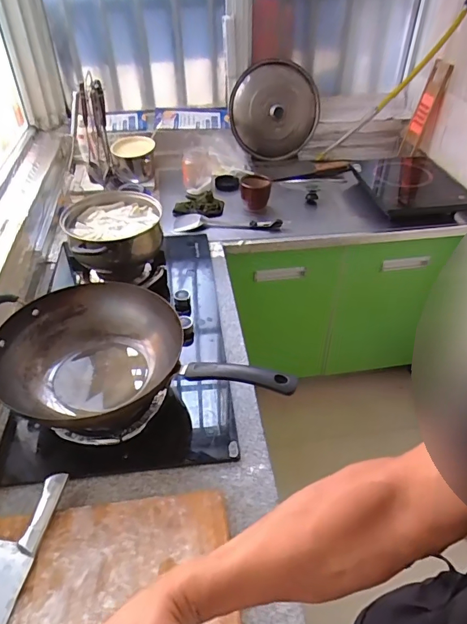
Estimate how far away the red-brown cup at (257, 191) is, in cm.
139.5
